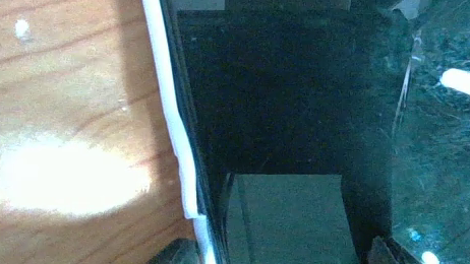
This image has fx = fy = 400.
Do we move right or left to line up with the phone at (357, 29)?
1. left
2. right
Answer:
2. right
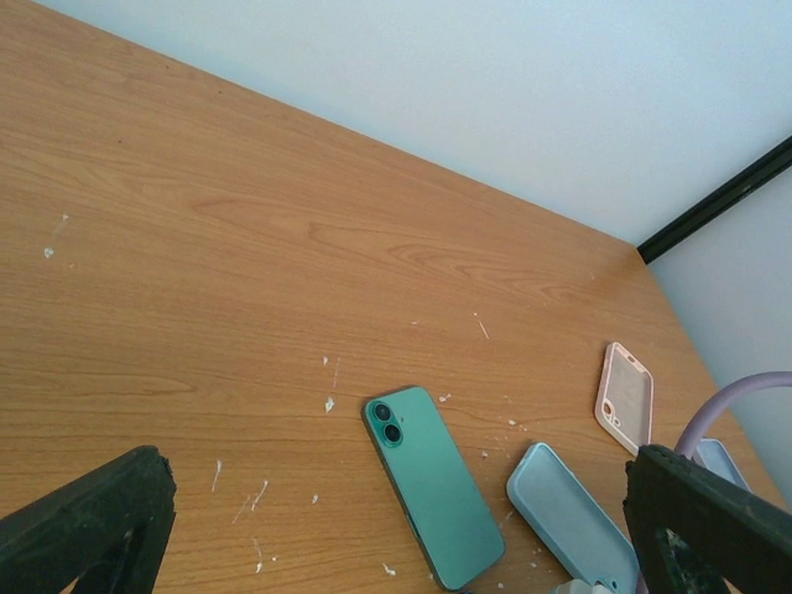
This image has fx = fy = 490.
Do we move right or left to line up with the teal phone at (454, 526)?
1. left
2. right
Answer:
2. right
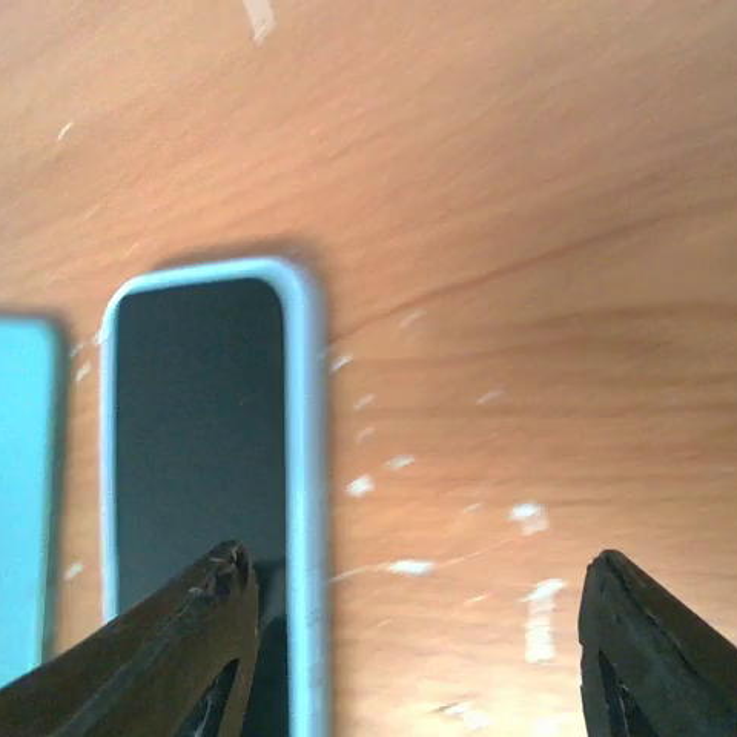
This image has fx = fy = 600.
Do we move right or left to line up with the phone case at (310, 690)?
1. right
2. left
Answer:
2. left
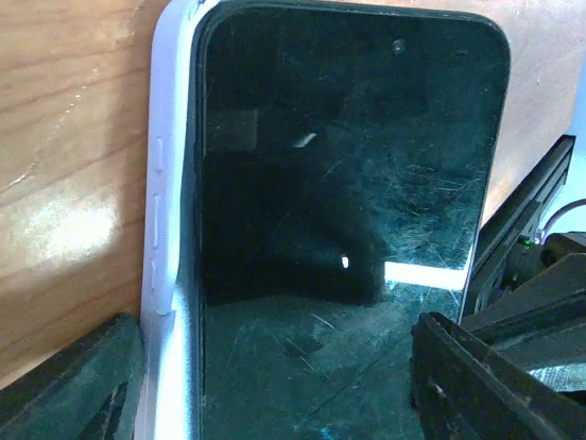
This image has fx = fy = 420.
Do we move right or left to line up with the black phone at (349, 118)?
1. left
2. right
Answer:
2. right
